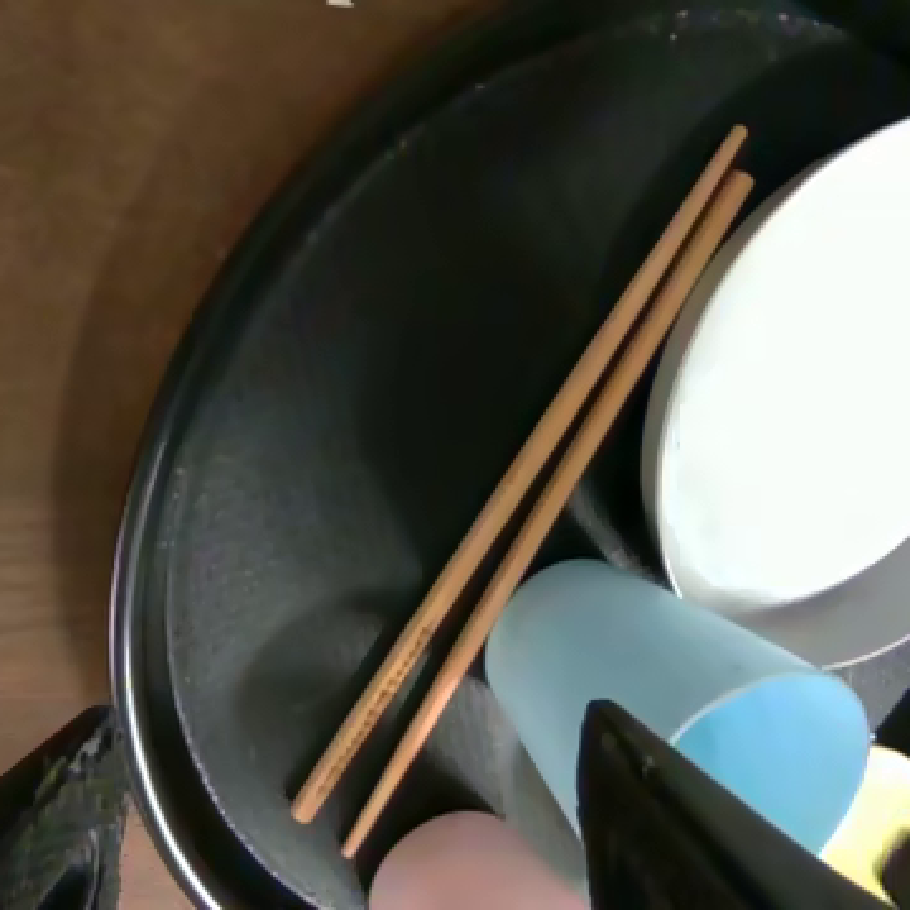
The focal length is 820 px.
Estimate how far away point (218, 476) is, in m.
0.214
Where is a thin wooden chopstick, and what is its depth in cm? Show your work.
Location: (590, 367)
Edges: (298, 817), (745, 130)
Span in the image = sqrt((745 - 298)^2 + (817 - 130)^2) = 820 px
Real span ≈ 24.1 cm
Depth = focal length * real span / span in the image = 820 * 24.1 / 820 = 24.1 cm
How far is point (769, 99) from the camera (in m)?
0.230
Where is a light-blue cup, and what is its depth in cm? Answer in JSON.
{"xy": [600, 635], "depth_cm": 22.0}
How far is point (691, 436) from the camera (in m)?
0.260
